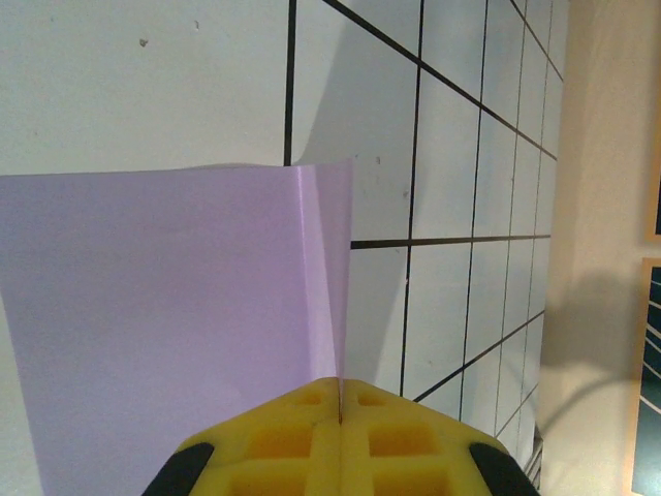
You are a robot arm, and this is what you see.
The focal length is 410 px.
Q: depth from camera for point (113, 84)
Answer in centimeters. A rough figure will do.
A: 10 centimeters
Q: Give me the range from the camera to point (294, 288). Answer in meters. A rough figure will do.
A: 0.16 meters
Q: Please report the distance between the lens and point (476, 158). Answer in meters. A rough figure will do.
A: 0.30 meters
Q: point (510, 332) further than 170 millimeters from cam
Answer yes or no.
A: yes
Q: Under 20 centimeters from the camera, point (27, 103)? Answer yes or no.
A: yes
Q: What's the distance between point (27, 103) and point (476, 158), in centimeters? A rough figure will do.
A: 28 centimeters
